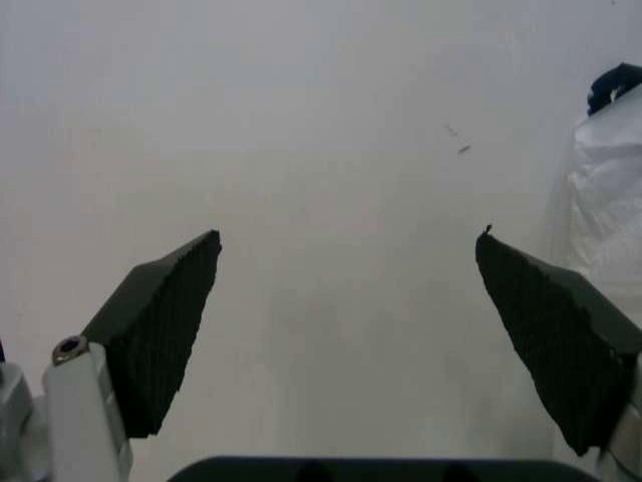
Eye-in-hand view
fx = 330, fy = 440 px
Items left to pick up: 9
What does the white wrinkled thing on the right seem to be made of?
It looks like thin plastic or a similar crinkly sheet material.

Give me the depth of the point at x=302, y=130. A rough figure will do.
Roughly 13 inches

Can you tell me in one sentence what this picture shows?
An open gripper with two dark, ridged fingers is held over a mostly bare pale surface, with something white and wrinkled at the right edge.

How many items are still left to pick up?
9 items

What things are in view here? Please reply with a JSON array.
["two dark gripper fingers", "pale surface", "white wrinkled item", "dark blue item", "metal screw"]

